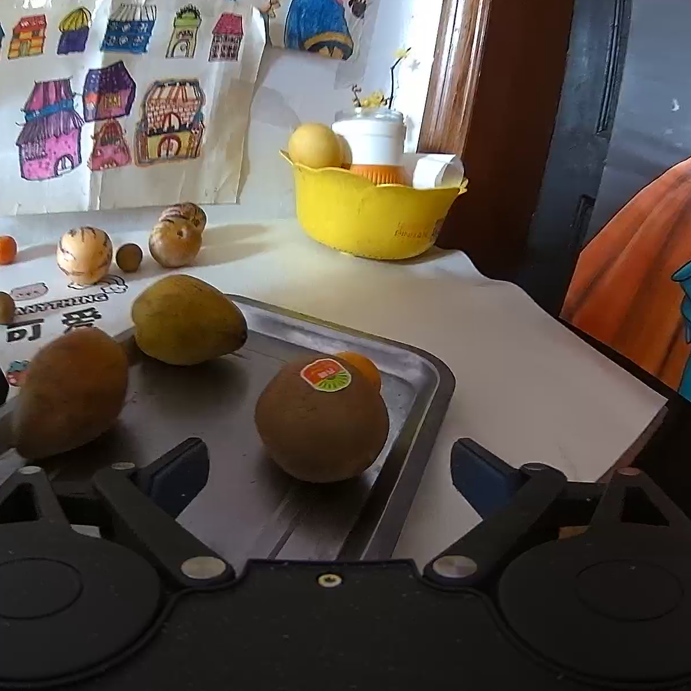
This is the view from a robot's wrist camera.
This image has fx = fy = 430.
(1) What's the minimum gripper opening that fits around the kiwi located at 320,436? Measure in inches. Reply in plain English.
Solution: In reality, the kiwi located at 320,436 is 2.2 in wide.
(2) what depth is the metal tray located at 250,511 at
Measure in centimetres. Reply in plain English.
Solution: From where the picture was taken, the metal tray located at 250,511 is about 17.2 cm away.
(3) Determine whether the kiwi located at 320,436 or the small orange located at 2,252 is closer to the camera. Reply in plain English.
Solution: Between the kiwi located at 320,436 and the small orange located at 2,252, the one more in the foreground is the kiwi.
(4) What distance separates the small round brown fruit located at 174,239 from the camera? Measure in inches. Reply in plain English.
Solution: The z-distance from the camera to the small round brown fruit located at 174,239 is 14.5 in.
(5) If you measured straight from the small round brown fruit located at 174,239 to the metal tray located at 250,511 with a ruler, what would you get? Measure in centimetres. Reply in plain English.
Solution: From the small round brown fruit located at 174,239 to the metal tray located at 250,511 it is 27.8 cm.
